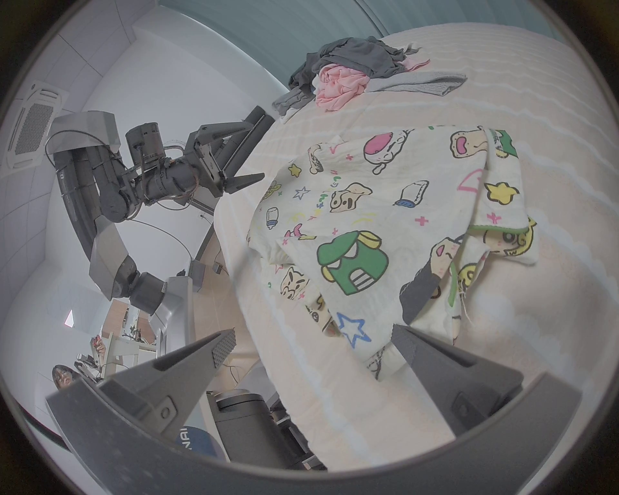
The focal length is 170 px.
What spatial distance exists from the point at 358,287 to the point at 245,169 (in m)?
0.811

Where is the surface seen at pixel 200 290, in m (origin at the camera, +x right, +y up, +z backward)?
(-1.428, -0.561, -1.929)

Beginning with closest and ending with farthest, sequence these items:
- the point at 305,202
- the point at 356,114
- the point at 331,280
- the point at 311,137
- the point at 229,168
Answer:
1. the point at 331,280
2. the point at 305,202
3. the point at 356,114
4. the point at 311,137
5. the point at 229,168

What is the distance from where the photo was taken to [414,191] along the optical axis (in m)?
0.111

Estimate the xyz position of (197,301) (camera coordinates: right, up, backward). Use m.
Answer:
(-1.461, -0.705, -1.879)

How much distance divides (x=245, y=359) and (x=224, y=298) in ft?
2.111

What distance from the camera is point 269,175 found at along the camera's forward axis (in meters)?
0.449

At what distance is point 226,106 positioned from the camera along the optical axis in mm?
1623

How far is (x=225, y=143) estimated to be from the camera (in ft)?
5.922

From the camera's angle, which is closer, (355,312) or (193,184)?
(355,312)

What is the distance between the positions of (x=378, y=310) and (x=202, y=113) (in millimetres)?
2687

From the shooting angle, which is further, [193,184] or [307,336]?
[193,184]

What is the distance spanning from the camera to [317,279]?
117 millimetres

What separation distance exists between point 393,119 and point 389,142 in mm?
160

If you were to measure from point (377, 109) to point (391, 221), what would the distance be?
0.285 meters

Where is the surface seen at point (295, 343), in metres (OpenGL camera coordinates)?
(-0.015, -0.109, -0.175)

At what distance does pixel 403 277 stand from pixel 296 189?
0.193 m

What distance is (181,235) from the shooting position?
2.167 metres

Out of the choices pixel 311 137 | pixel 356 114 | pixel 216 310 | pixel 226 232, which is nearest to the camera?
pixel 356 114

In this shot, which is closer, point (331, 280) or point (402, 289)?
point (402, 289)

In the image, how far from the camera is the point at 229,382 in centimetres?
92.8

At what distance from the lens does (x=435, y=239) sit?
0.275ft

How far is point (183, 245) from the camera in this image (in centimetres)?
221.4
